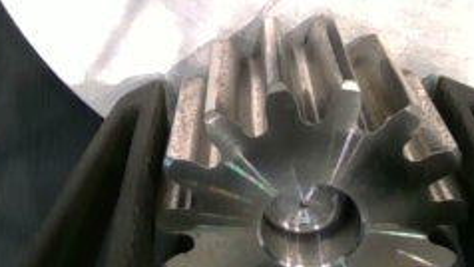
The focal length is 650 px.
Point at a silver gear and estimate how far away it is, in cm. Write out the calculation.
Location: (311, 162)
Opposite edges: (165, 163), (460, 194)
Size in pixels = sqrt((460 - 165)^2 + (194 - 163)^2) = 297 px
Real size ≈ 4.6 cm
Depth = focal length * real size / size in pixels = 650 * 4.6 / 297 = 10.1 cm
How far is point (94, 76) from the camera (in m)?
0.128
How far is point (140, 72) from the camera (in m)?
0.127
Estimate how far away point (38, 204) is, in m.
0.150
